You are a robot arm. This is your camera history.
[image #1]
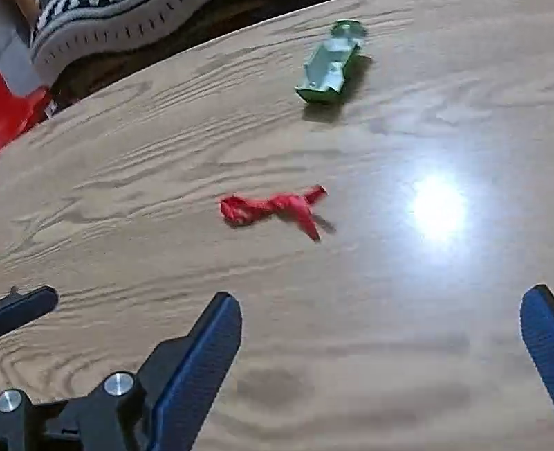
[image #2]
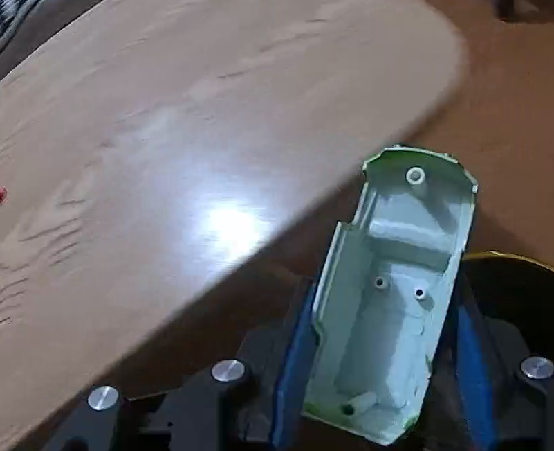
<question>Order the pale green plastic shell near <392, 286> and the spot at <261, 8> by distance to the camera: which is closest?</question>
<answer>pale green plastic shell near <392, 286></answer>
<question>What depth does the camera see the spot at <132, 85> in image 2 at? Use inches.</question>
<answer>14.0</answer>
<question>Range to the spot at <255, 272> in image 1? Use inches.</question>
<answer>10.5</answer>
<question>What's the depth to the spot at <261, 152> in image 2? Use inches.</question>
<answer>10.1</answer>
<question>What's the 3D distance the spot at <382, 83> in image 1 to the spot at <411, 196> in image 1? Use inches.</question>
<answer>4.4</answer>
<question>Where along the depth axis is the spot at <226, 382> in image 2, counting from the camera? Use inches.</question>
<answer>3.1</answer>
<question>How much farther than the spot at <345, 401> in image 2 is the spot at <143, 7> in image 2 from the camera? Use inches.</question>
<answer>13.8</answer>
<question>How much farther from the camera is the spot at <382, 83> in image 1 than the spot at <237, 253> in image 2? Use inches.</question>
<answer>3.2</answer>
